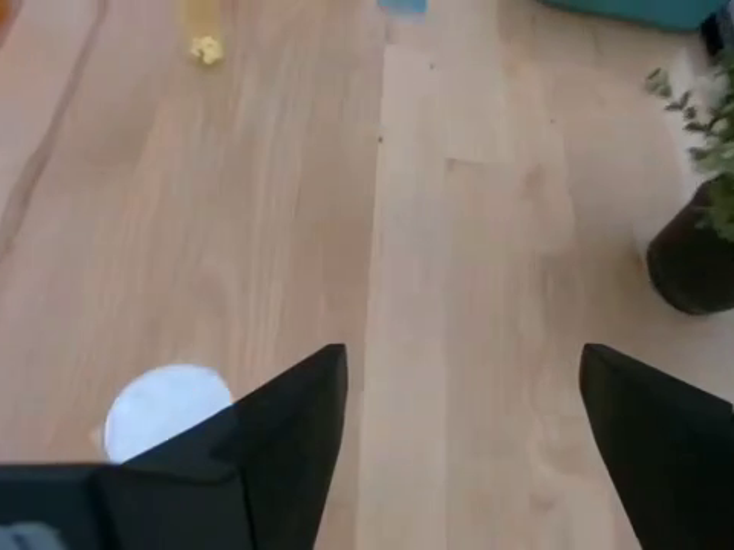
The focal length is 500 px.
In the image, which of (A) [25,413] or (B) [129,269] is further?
(B) [129,269]

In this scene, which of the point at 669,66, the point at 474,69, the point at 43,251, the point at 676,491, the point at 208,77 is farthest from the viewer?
the point at 669,66

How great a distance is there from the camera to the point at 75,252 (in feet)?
0.907

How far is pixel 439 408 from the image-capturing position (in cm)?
26.7

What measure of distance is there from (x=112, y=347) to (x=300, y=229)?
0.115 metres

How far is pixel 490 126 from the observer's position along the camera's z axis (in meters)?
0.354

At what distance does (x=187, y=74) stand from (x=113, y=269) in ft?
0.466

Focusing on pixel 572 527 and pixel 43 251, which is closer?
pixel 572 527

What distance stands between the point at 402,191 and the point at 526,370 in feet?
0.446

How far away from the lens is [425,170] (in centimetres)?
33.0

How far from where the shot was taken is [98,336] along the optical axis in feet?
0.855

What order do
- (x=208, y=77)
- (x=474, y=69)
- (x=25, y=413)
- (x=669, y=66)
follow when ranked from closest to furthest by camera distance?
(x=25, y=413) < (x=208, y=77) < (x=474, y=69) < (x=669, y=66)

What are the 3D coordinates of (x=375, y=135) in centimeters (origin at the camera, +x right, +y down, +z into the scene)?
(0.7, -9.4, 33.6)

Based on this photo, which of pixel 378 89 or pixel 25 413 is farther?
pixel 378 89

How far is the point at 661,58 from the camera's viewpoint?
16.39 inches

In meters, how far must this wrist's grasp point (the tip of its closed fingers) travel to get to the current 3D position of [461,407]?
0.173

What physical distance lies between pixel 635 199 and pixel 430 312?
18.7 cm

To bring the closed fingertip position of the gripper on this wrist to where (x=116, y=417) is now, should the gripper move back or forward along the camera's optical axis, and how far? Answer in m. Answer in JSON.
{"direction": "forward", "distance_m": 0.078}

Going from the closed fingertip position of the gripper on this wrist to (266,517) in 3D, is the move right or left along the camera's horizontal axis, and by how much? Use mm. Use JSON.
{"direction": "left", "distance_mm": 34}

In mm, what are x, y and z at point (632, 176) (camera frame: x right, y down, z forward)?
(200, -75, 355)

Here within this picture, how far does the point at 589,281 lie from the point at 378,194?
0.149 metres

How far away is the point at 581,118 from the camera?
372mm

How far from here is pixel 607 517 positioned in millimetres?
254

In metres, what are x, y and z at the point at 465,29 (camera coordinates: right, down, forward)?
(0.080, -0.197, 0.392)

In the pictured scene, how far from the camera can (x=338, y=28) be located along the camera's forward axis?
1.219ft

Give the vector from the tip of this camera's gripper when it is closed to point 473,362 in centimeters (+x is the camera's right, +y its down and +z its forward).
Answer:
(4.0, 3.1, 17.3)

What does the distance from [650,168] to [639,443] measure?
34.9 centimetres
